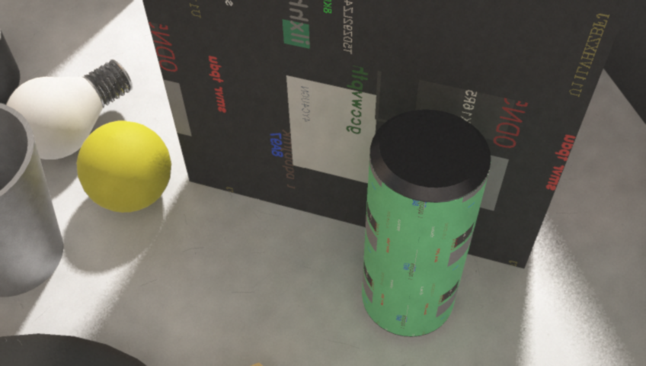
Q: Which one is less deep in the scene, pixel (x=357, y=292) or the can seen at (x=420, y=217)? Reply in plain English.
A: When pixel (x=357, y=292) and the can seen at (x=420, y=217) are compared by distance to the camera, the closer is the can seen at (x=420, y=217).
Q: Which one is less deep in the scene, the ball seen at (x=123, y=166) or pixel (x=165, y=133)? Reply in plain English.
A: When the ball seen at (x=123, y=166) and pixel (x=165, y=133) are compared by distance to the camera, the closer is the ball seen at (x=123, y=166).
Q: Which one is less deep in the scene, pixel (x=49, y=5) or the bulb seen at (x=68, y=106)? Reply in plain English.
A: When pixel (x=49, y=5) and the bulb seen at (x=68, y=106) are compared by distance to the camera, the closer is the bulb seen at (x=68, y=106).
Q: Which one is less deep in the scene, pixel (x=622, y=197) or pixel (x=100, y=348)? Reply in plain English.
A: When pixel (x=622, y=197) and pixel (x=100, y=348) are compared by distance to the camera, the closer is pixel (x=100, y=348).
